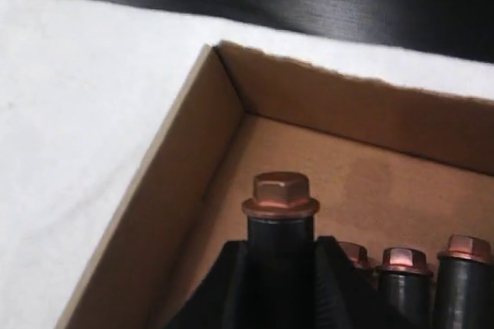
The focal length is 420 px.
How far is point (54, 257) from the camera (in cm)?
17.1
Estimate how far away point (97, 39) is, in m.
0.220
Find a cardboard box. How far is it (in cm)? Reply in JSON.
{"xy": [280, 122], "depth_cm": 19.3}
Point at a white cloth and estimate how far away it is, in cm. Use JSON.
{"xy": [92, 72], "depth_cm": 21.0}
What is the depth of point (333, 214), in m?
0.172
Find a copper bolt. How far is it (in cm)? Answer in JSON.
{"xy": [280, 193], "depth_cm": 10.4}
